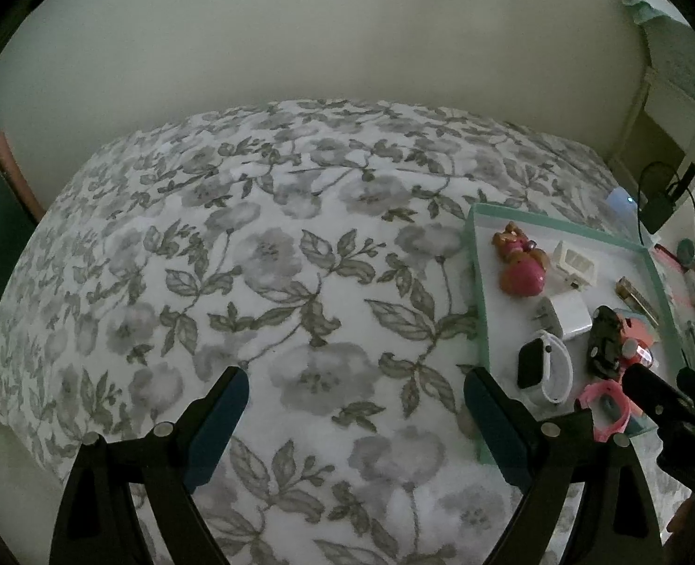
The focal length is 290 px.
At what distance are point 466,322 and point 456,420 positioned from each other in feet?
0.271

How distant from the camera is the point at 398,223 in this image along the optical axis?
286mm

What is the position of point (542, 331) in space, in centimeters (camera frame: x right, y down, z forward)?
(15.4, 3.8, 18.7)

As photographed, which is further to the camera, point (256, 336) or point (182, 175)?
point (182, 175)

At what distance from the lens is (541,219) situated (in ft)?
0.832

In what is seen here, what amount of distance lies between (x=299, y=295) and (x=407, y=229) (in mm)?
125

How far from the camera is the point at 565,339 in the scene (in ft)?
0.615

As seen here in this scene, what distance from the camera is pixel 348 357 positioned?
21.5cm

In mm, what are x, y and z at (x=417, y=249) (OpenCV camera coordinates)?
(66, -32, 268)

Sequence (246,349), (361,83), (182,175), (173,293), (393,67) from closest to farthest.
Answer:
(246,349) → (173,293) → (182,175) → (393,67) → (361,83)

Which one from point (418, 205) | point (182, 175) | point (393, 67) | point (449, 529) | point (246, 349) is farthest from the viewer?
point (393, 67)

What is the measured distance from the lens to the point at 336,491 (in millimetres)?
160

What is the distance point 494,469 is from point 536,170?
40.1 cm

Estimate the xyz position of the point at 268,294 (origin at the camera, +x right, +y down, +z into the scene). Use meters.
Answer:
(-0.070, 0.011, 0.247)

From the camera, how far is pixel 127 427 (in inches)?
7.00

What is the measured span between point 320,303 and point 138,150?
56.1 cm

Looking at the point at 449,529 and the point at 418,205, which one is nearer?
the point at 449,529

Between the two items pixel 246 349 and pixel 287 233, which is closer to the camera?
pixel 246 349

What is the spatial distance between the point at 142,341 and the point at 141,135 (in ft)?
1.888

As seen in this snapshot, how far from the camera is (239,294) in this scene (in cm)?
24.8

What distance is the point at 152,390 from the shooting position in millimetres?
198

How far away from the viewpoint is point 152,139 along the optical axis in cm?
46.4

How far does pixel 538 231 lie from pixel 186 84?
0.713 m
